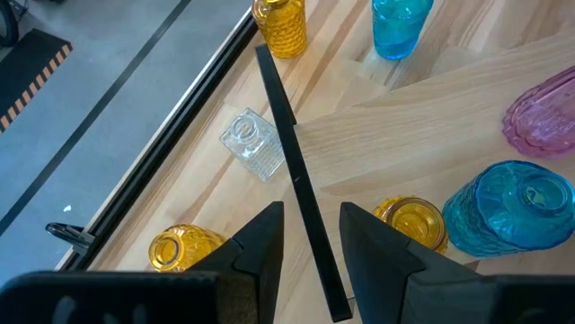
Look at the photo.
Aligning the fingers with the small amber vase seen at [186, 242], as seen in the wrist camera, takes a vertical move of 11.2 cm down.
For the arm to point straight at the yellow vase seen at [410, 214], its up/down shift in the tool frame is 3.8 cm down.
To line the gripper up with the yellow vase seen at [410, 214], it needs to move 6.7 cm to the right.
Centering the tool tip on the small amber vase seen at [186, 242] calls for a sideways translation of 11.1 cm to the left.
